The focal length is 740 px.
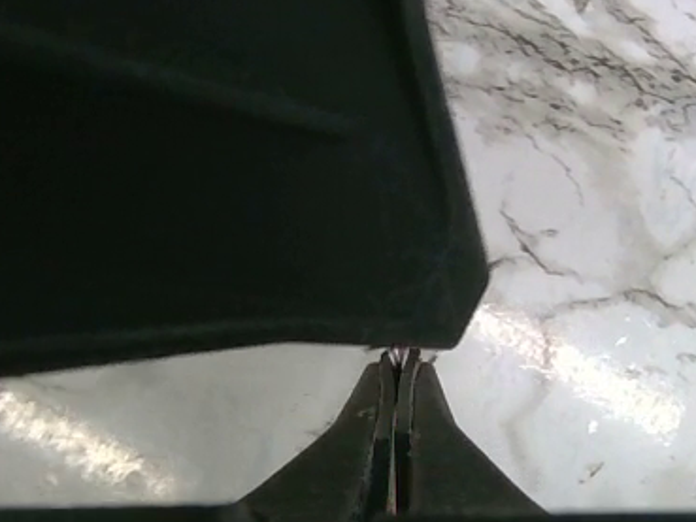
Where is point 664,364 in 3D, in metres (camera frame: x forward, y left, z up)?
(0.232, -0.104, -0.034)

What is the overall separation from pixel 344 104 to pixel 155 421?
180 mm

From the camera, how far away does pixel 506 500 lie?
8.1 cm

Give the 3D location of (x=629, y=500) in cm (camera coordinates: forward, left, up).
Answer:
(22.7, -9.0, -7.7)

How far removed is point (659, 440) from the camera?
0.229m

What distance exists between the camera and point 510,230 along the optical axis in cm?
23.8

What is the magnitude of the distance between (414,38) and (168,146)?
0.025 metres

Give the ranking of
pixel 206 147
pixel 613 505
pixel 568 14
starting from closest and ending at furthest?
pixel 206 147 < pixel 613 505 < pixel 568 14

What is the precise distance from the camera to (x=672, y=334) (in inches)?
9.20

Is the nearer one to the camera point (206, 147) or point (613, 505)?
point (206, 147)

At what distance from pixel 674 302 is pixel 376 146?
7.59 inches

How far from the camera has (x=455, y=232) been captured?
8.7 cm

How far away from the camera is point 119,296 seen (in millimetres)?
65

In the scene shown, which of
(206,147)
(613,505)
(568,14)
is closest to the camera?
(206,147)

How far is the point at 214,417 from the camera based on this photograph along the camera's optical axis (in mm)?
230

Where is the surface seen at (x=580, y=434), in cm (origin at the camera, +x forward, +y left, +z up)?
(22.9, -7.4, -5.6)

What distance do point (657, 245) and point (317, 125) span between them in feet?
0.648

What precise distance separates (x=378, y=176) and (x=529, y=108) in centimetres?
18.0

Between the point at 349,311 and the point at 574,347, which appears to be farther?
the point at 574,347

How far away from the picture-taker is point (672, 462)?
22.8cm

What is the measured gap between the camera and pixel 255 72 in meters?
0.065

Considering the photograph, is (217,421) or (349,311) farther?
(217,421)

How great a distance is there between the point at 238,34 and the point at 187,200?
15mm
